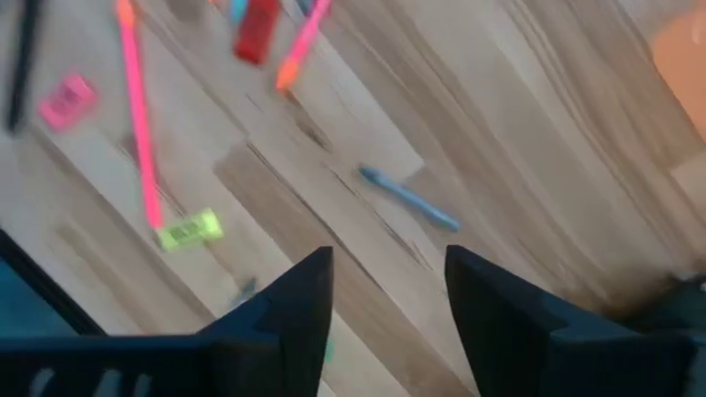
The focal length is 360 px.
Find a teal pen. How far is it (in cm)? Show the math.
Pixel: (373, 175)
Edges: (360, 167), (459, 228)
Apparent size = √((459 − 360)² + (228 − 167)²) = 116 px
Physical size ≈ 8.9 cm
Distance from the camera = focal length × physical size ÷ apparent size = 360 × 8.9 ÷ 116 = 27.6 cm
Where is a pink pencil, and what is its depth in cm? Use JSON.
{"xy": [128, 55], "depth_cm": 26.4}
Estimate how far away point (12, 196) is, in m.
0.30
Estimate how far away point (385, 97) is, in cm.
25.8
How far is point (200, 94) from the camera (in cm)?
26.8
